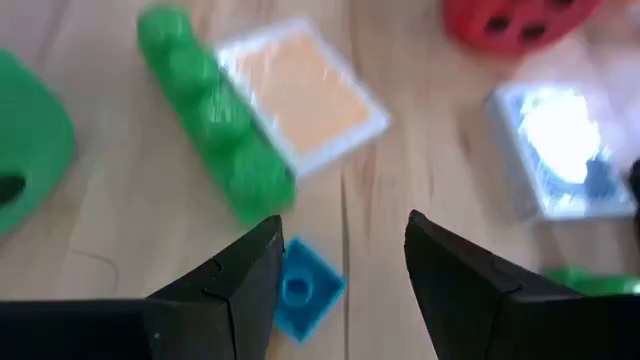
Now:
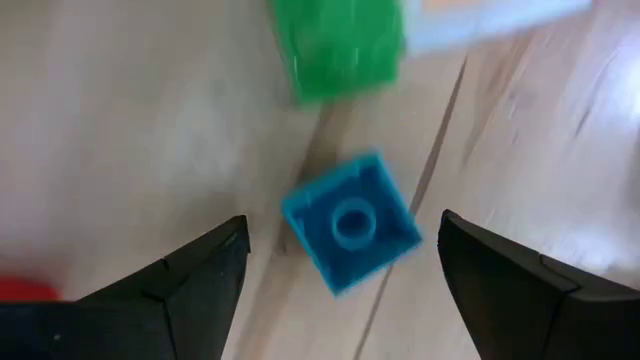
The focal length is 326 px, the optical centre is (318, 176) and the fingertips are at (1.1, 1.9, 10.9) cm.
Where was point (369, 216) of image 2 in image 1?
[308, 279]
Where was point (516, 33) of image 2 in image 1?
[364, 147]
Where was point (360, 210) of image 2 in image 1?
[301, 276]
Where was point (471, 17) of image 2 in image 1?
[327, 145]
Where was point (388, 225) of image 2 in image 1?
[326, 282]
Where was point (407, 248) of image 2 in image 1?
[336, 292]
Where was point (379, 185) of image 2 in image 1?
[307, 256]
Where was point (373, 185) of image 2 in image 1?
[303, 258]
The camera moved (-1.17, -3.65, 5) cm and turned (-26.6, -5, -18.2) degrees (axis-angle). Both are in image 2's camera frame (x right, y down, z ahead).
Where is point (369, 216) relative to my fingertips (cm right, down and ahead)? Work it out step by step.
Match in image 1: (308, 279)
Lens distortion: small
With the camera's turn undone = (308, 279) rotated by (26.6, 5, 18.2) degrees = (330, 123)
Disparity in y = 123 − 216 = -93 px
Pixels from centre = 123 − 176 = -53 px
Depth = (focal length × move down − pixels from centre × move ahead) / disparity = (326 × (-3.65) − (-53) × 5) / (-93) = (-1189.9 − (-265)) / (-93) = -924.9 / (-93) = 9.9 cm
Right of the camera = (x − centre x) × depth / focal length = (369 − 318) × 9.9 / 326 = 1.5 cm
Down from the camera = (y − centre y) × depth / focal length = (216 − 176) × 9.9 / 326 = 1.2 cm
From the fingertips = (right, down, depth) − fingertips = (1.5, 1.2, 9.9) − (1.1, 1.9, 10.9) = (0.4, -0.7, -1.0) cm
Would closing now pinch that exact spot? yes
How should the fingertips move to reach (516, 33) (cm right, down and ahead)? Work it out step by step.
Match in image 1: (364, 147)
Lens distortion: small
With the camera's turn undone = (364, 147) rotated by (26.6, 5, 18.2) degrees = (438, 1)
Disparity in x = 438 − 516 = -78 px
Pixels from centre = 438 − 318 = 120 px
Depth = (focal length × move right − pixels from centre × move ahead) / disparity = (326 × (-1.17) − 120 × 5) / (-78) = (-381.42 − 600) / (-78) = -981.42 / (-78) = 12.6 cm
Right of the camera ≈ 7.8 cm
Down from the camera ≈ -5.6 cm
From the fingertips = (right, down, depth) − fingertips = (7.8, -5.6, 12.6) − (1.1, 1.9, 10.9) = (6.7, -7.5, 1.7) cm
Would closing now pinch that exact spot? no
